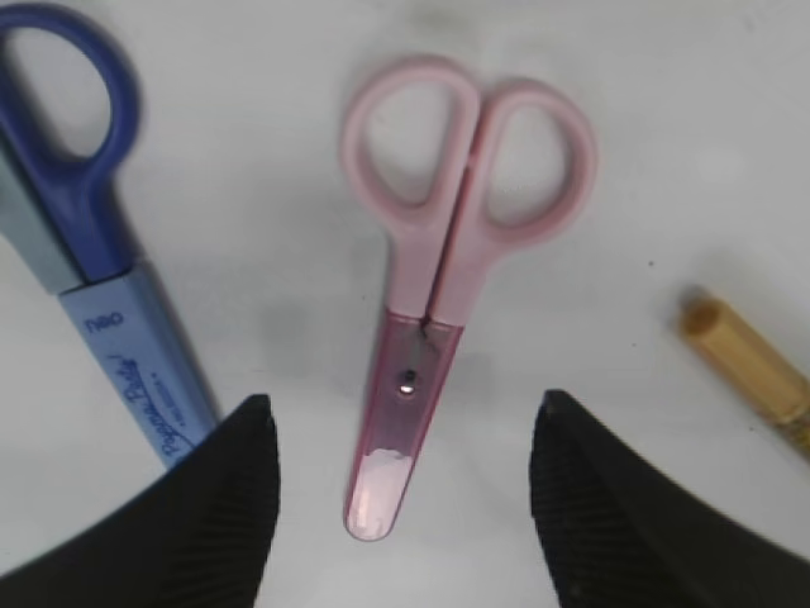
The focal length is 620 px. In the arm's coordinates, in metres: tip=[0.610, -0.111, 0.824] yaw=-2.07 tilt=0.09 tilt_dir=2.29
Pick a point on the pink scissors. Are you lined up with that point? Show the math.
Pink scissors: at (437, 253)
Where the gripper would land: (403, 341)
Gap right in the image ≈ 0.008 m
Gap up in the image ≈ 0.021 m
Image right, in the arm's axes = (cos(yaw), sin(yaw)) = (cos(-2.07), sin(-2.07)) = (-0.479, -0.878)
Image up, in the arm's axes = (-sin(yaw), cos(yaw)) = (0.878, -0.479)
Move = gap right × image right + gap up × image up = 0.008 × (-0.479, -0.878) + 0.021 × (0.878, -0.479) = (0.015, -0.017) m
Target = tip + move = (0.610, -0.111) + (0.015, -0.017) = (0.625, -0.128) m
Distance to move = √(0.015² + (-0.017)²) = 0.023 m
Lined up (within 0.02 m)? 0.023 ≥ 0.02, so no
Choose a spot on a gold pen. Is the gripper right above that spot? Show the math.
Gold pen: at (747, 367)
Where the gripper would land: (403, 341)
Gap right in the image ≈ 0.077 m
Gap up in the image ≈ -0.003 m
Image right, in the arm's axes = (cos(yaw), sin(yaw)) = (cos(-2.07), sin(-2.07)) = (-0.479, -0.878)
Image up, in the arm's axes = (-sin(yaw), cos(yaw)) = (0.878, -0.479)
Move = gap right × image right + gap up × image up = 0.077 × (-0.479, -0.878) + (-0.003) × (0.878, -0.479) = (-0.040, -0.066) m
Target = tip + move = (0.610, -0.111) + (-0.040, -0.066) = (0.570, -0.177) m
Distance to move = √((-0.040)² + (-0.066)²) = 0.077 m
Lined up (within 0.02 m)? 0.077 ≥ 0.02, so no
